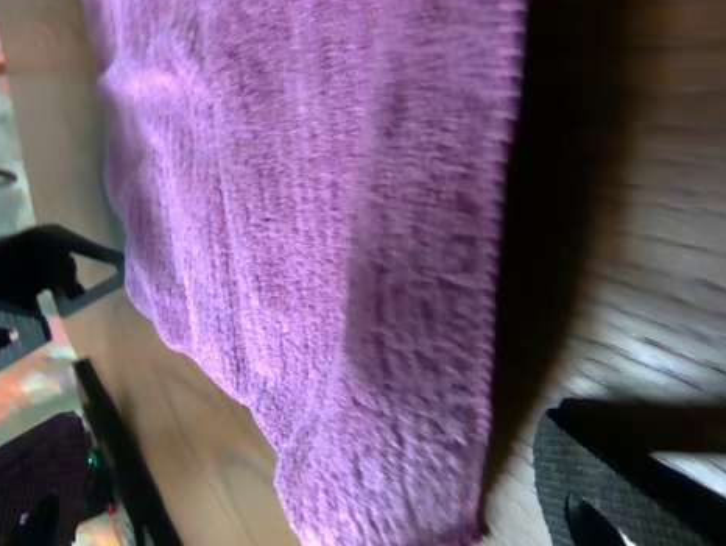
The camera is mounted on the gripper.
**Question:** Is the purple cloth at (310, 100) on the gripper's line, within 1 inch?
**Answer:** no

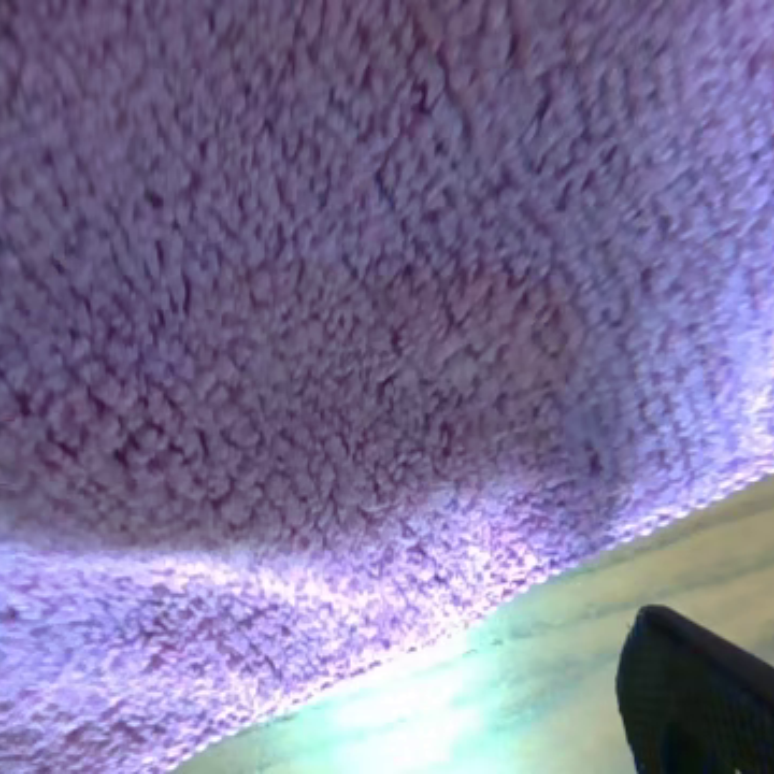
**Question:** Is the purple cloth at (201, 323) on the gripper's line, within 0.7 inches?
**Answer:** no

